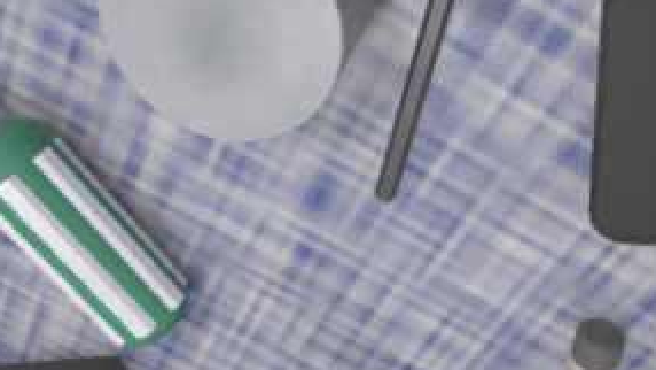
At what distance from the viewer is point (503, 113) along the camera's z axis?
188 mm

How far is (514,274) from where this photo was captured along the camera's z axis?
0.695ft

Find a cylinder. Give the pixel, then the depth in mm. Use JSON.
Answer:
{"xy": [232, 10], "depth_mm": 152}

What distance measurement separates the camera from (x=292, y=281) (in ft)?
0.761

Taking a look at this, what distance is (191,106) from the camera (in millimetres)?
165

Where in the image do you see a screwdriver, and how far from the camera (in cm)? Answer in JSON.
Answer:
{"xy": [47, 201], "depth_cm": 20.9}

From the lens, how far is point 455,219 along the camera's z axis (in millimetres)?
207

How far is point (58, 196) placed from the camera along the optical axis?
210mm
